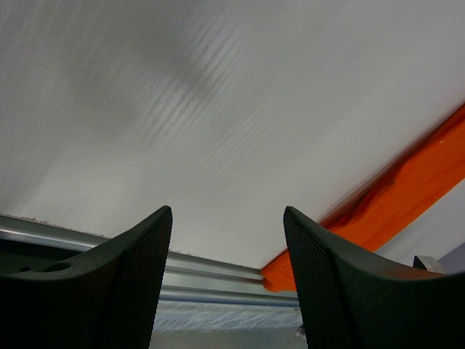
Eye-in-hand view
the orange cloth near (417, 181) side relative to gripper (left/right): right
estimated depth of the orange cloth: 0.31 m
